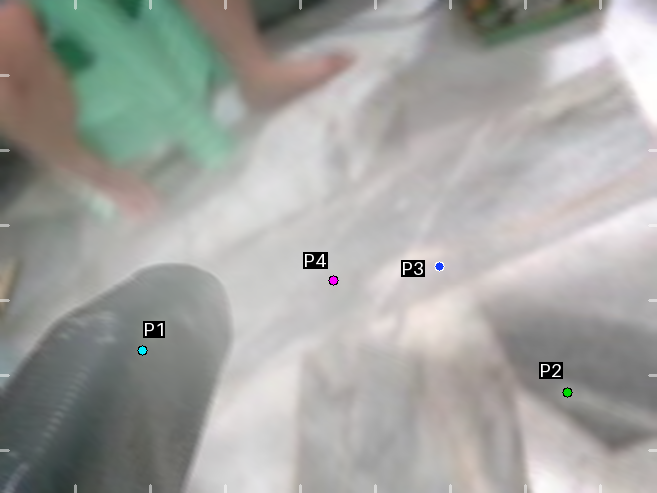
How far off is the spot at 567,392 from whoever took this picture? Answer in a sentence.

That's 0.843 m.

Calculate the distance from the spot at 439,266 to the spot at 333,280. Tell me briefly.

Somewhere around 0.183 m.

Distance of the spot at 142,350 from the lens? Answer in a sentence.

Its depth is about 0.076 m.

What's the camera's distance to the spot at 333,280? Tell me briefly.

Somewhere near 1.162 m.

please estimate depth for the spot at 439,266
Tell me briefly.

1.064 m or so.

